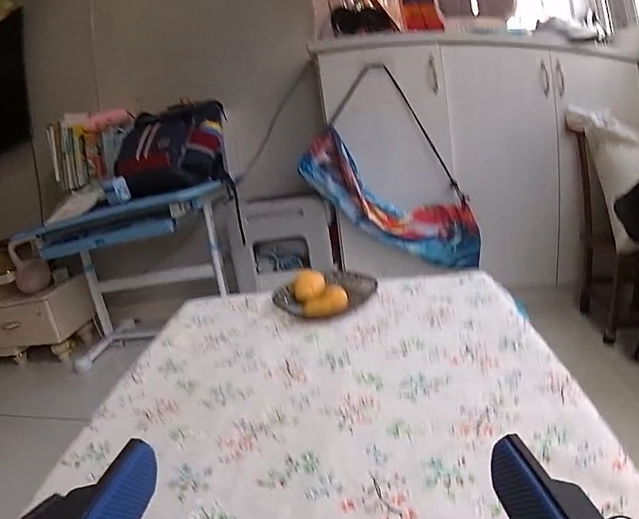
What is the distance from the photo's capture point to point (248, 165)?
5.323ft

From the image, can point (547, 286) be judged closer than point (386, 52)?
No

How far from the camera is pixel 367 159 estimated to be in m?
1.34

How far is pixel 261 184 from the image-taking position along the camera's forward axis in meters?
1.64

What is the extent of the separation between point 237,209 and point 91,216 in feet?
1.56

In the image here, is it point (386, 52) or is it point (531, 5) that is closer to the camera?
point (386, 52)

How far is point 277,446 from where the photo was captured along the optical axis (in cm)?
32.4

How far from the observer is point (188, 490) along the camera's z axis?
0.909 feet

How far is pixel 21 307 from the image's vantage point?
144.9 centimetres

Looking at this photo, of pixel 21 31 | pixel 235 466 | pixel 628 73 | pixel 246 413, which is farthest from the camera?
pixel 21 31

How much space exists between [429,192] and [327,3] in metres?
0.89

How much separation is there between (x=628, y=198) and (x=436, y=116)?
0.64 meters

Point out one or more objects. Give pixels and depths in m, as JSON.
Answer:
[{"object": "table", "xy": [324, 415], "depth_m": 0.360}]

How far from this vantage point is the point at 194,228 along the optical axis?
165.4 centimetres

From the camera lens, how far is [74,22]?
4.818 feet

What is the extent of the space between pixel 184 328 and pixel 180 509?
346 millimetres

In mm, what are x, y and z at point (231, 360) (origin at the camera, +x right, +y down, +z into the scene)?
(-103, 116, 480)

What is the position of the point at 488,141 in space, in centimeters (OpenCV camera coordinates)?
(55.0, -40.3, 130.0)
